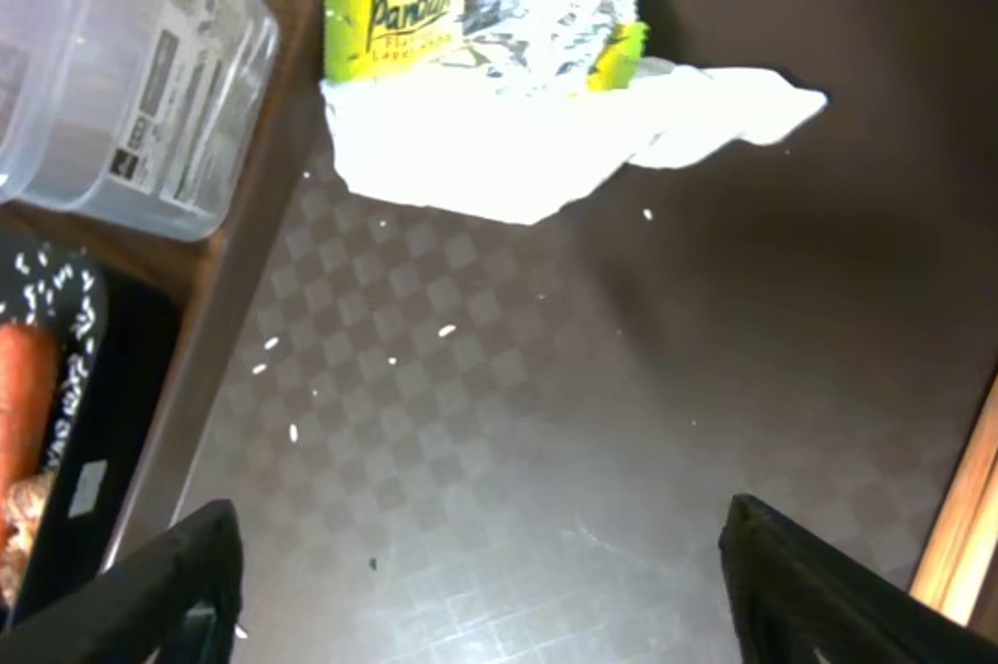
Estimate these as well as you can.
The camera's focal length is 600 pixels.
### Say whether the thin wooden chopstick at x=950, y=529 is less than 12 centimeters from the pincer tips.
Nope

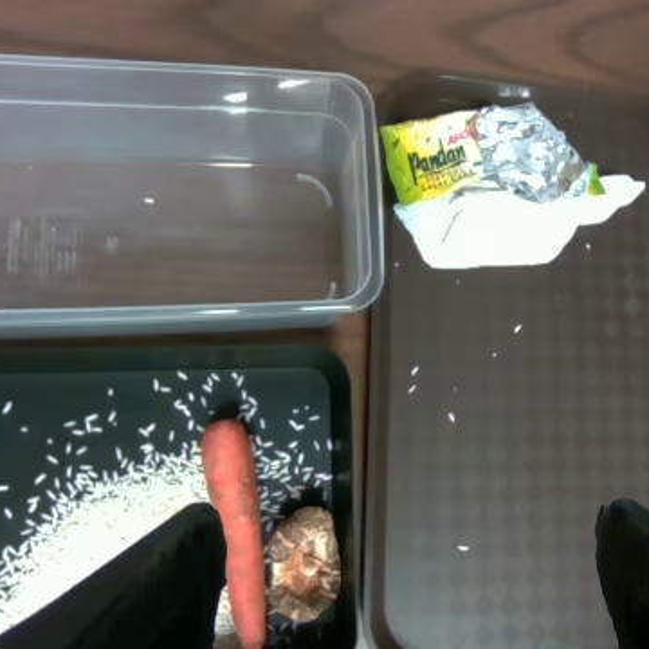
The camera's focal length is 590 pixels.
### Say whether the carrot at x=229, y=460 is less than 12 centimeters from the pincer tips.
Nope

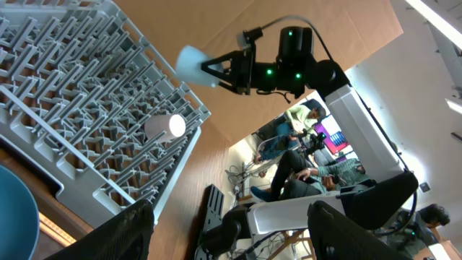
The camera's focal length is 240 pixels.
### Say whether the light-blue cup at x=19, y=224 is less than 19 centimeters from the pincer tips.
Nope

